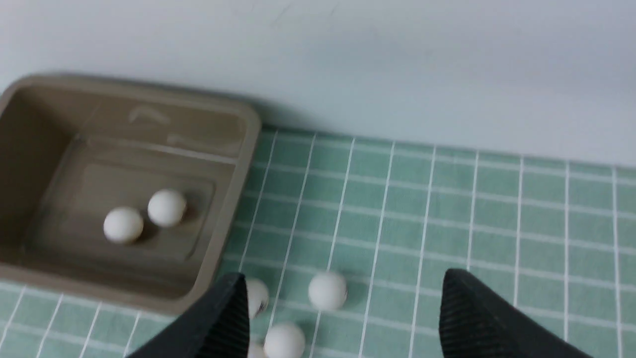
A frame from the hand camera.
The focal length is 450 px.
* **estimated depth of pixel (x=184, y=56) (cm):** 43.8
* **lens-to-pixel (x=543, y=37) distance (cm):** 34.3
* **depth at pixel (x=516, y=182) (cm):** 50.2
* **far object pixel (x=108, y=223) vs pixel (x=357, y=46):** pixel (x=108, y=223)
